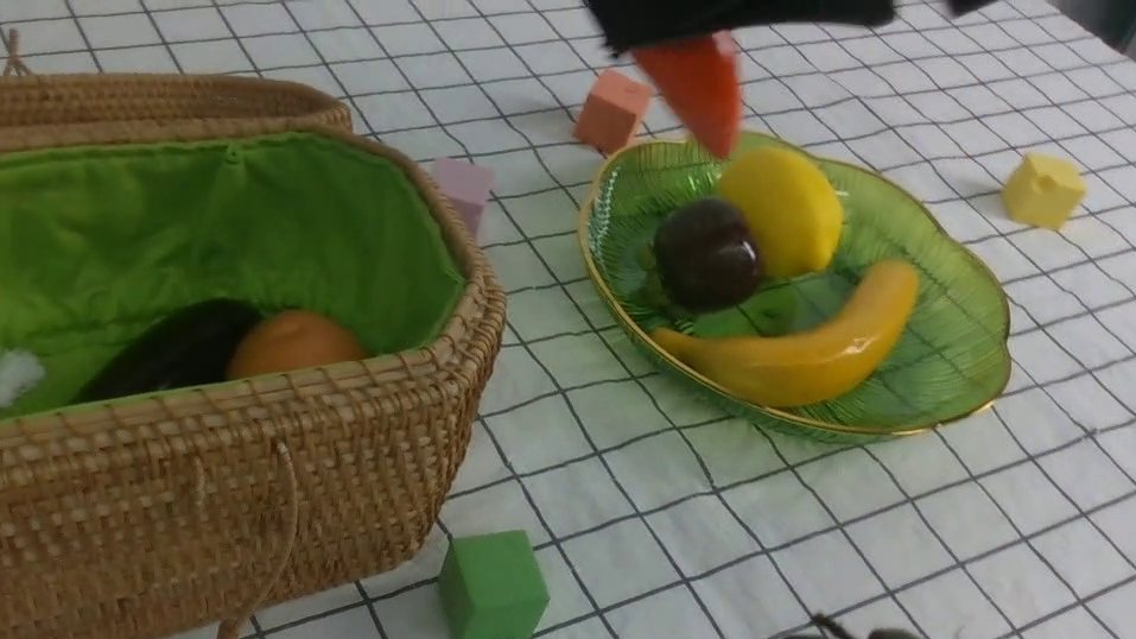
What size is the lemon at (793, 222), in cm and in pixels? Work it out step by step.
Physical span: about 8.0 cm
Opposite edges: (750, 150), (822, 269)
Apparent span = sqrt((822 - 750)^2 + (269 - 150)^2) = 139 px
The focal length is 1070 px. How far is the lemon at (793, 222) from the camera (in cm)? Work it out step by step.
Depth = focal length * physical span / apparent span = 1070 * 8.0 / 139 = 61.6 cm
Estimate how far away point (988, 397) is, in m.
0.558
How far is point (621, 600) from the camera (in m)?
0.493
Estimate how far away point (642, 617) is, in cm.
48.9
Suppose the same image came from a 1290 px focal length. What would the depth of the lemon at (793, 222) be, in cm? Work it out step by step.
Depth = focal length * physical span / apparent span = 1290 * 8.0 / 139 = 74.2 cm
